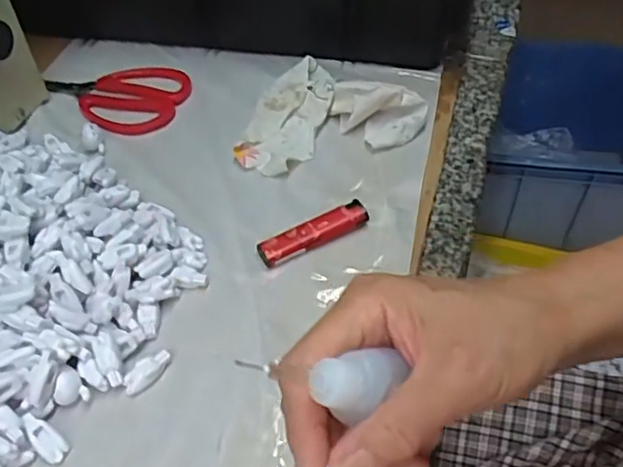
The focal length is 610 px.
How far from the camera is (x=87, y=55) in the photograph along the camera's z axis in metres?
0.601

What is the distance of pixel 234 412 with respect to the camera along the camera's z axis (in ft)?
1.056

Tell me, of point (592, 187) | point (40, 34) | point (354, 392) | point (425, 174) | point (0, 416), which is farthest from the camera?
point (592, 187)

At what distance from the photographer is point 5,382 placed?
1.001ft

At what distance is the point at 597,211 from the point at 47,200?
3.589 feet

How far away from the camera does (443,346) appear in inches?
8.62

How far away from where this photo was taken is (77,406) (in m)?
0.325

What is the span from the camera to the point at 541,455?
0.386m

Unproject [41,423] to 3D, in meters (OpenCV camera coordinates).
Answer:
(-0.138, 0.097, 0.310)

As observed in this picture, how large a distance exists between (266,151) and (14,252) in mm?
189

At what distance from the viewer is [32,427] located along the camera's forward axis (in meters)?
0.308

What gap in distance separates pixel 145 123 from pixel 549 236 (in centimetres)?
97.7

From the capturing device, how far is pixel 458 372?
214mm

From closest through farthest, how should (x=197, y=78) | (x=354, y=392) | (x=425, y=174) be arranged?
(x=354, y=392) → (x=425, y=174) → (x=197, y=78)

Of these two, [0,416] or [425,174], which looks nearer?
[0,416]

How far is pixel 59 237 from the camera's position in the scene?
14.38 inches

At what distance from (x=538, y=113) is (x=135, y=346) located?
4.558ft

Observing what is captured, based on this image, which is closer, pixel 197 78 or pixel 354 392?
pixel 354 392

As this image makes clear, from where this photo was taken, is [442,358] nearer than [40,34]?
Yes

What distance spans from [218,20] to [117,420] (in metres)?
0.368

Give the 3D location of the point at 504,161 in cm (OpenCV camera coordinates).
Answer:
(36.3, -13.6, 114.1)

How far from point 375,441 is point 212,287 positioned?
7.69 inches

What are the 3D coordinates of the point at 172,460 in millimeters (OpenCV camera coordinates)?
(-70, 115, 307)
